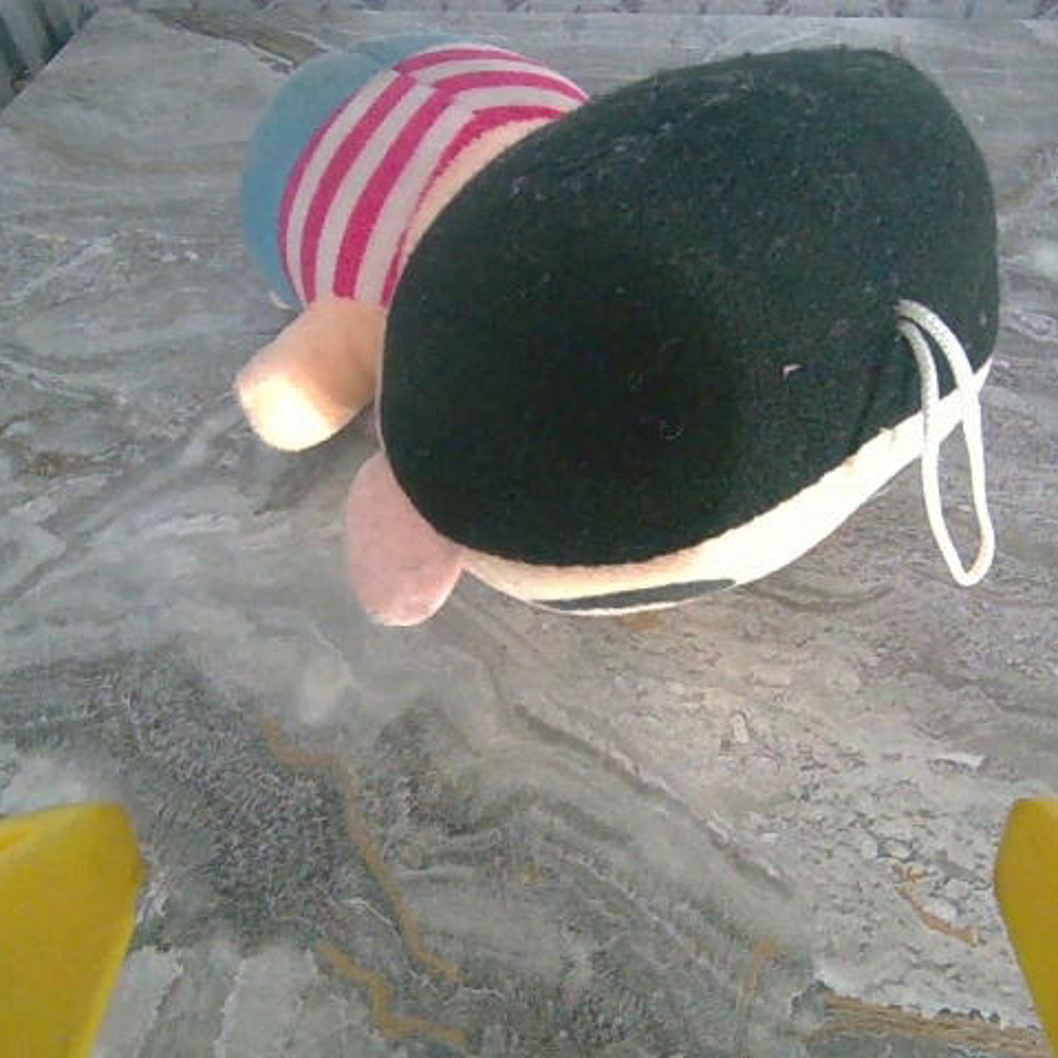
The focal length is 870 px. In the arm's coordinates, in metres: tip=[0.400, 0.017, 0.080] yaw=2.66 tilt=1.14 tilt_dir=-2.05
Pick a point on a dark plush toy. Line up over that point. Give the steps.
Dark plush toy: at (675, 309)
Going straight down, the gripper lands at: (568, 989)
Gap right in the image ≈ 0.015 m
Gap up in the image ≈ 0.060 m
Image right, in the arm's axes = (cos(yaw), sin(yaw)) = (cos(2.66), sin(2.66)) = (-0.886, 0.463)
Image up, in the arm's axes = (-sin(yaw), cos(yaw)) = (-0.463, -0.886)
Move = gap right × image right + gap up × image up = 0.015 × (-0.886, 0.463) + 0.060 × (-0.463, -0.886) = (-0.041, -0.046) m
Goal = tip + move = (0.400, 0.017) + (-0.041, -0.046) = (0.359, -0.029) m
Distance to move = √((-0.041)² + (-0.046)²) = 0.062 m
Lined up already (within 0.02 m)? 0.062 ≥ 0.02, so no
